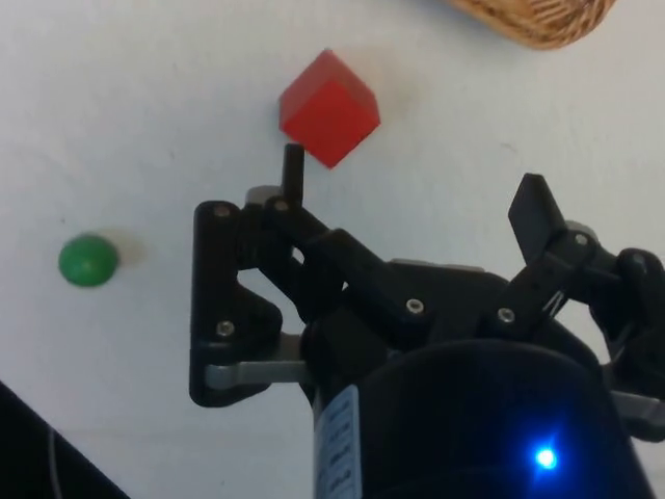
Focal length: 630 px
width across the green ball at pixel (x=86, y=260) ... 44 mm
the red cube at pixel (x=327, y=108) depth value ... 409 mm
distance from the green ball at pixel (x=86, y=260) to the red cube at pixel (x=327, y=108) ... 233 mm
